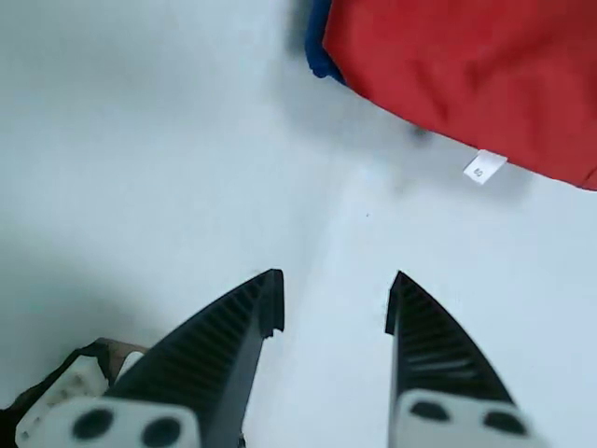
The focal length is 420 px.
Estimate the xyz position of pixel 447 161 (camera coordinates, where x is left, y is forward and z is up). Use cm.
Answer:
(-8.1, 24.3, 3.6)

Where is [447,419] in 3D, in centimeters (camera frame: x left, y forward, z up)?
(-2.5, 7.4, -3.4)

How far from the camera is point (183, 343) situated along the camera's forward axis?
3.82 inches

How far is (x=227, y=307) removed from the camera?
112 mm

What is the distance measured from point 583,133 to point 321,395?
0.667 ft

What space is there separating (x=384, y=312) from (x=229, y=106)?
0.490 feet

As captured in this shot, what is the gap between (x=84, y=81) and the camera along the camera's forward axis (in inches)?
8.28

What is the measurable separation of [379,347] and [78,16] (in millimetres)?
242

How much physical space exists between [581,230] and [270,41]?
0.219 metres

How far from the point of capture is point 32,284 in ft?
0.740

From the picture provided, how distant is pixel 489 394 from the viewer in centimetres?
8.2

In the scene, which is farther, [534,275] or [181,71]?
[534,275]

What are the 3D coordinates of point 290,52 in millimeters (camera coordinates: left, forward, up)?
(9, 221, 90)

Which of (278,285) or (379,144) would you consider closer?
(278,285)

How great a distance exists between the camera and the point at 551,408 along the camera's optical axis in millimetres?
289

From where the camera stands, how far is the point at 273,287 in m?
0.125

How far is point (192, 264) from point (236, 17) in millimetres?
132

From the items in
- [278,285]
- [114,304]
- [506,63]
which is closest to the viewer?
[278,285]

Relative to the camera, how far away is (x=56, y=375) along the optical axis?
23.1cm

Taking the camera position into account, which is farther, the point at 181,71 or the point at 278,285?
the point at 181,71

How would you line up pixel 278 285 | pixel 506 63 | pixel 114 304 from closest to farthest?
pixel 278 285, pixel 506 63, pixel 114 304

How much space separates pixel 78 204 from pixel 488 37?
22.0cm

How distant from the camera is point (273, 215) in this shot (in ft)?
0.774
